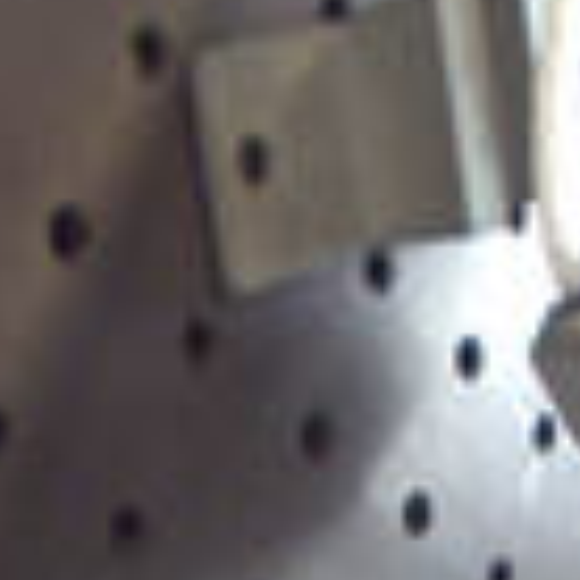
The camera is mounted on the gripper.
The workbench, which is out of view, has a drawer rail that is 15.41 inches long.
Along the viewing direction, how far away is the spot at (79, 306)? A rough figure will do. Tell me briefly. About 131 millimeters.
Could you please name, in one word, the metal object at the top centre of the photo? Bracket
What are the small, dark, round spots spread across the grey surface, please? Holes in the surface
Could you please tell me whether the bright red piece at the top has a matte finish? It's greyish-beige, not red.
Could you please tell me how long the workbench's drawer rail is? The drawer rail is 15.41 inches long.
